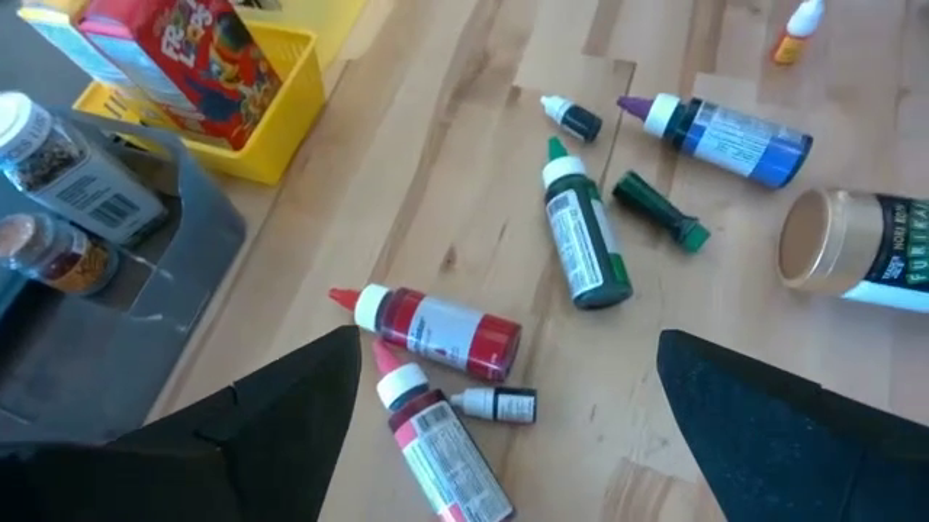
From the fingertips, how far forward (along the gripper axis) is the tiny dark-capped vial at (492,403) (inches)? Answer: around 4.6 inches
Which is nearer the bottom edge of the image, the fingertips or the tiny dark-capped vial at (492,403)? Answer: the tiny dark-capped vial at (492,403)
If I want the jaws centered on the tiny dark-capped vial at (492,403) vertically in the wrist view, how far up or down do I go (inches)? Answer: 4.0 inches down
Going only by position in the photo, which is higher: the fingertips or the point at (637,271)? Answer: the point at (637,271)
